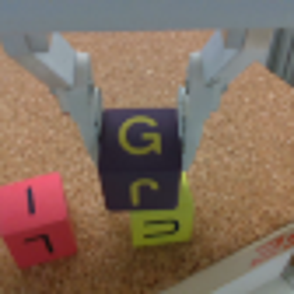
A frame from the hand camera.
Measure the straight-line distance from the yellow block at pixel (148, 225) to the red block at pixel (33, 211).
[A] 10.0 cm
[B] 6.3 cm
[B] 6.3 cm
